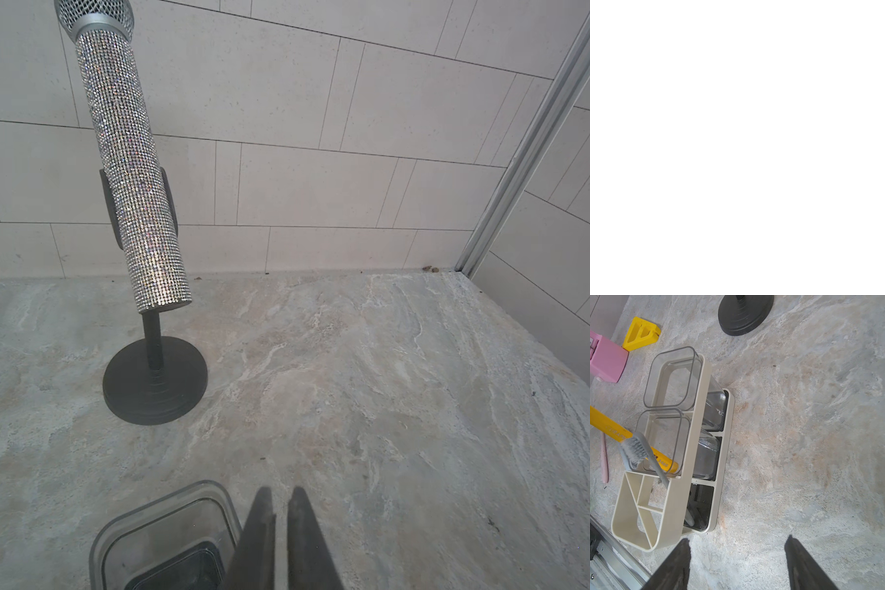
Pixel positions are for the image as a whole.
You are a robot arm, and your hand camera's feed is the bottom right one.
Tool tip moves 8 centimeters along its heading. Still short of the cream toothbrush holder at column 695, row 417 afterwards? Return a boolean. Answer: True
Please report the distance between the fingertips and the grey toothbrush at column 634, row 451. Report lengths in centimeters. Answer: It's 12.7 centimeters.
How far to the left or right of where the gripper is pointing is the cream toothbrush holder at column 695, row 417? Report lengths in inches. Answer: Close to 2.2 inches left.
